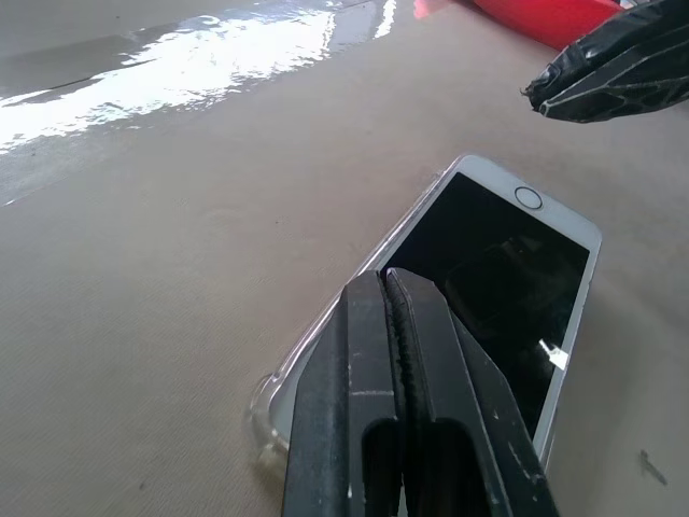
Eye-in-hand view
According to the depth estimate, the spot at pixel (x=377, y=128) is 0.185 m from the camera.
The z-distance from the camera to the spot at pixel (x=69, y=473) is 0.076 m.
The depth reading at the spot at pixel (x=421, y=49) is 0.264 m.
